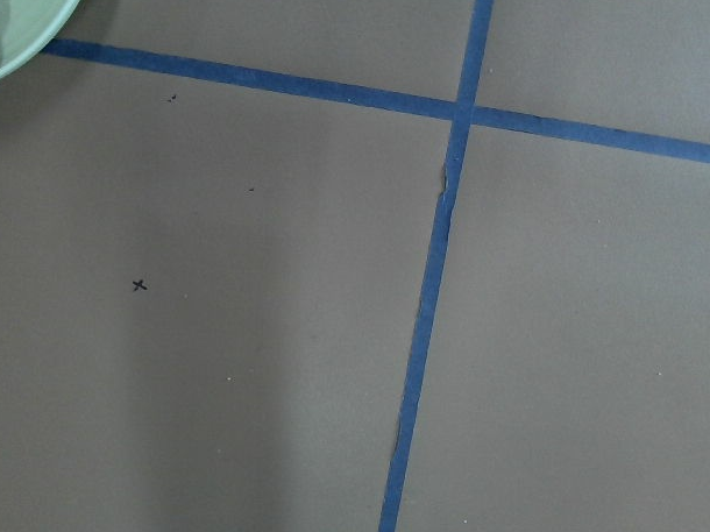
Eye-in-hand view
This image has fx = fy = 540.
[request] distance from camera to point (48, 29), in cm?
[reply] 26.0
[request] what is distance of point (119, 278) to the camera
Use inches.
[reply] 12.2
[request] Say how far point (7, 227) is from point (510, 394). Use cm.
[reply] 30.5
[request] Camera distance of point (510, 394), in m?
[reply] 0.320
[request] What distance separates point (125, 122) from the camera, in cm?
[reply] 29.7
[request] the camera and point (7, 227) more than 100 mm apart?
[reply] Yes
